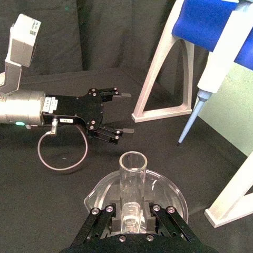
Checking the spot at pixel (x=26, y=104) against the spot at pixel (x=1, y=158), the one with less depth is the spot at pixel (x=26, y=104).
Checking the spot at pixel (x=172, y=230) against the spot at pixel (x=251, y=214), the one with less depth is the spot at pixel (x=172, y=230).
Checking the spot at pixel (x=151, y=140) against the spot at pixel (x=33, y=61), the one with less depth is the spot at pixel (x=151, y=140).
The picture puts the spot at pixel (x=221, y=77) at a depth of 0.290 m.
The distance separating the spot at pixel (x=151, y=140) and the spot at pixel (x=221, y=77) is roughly 0.213 m.
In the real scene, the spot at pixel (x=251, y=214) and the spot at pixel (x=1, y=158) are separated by 0.444 m, point to point.
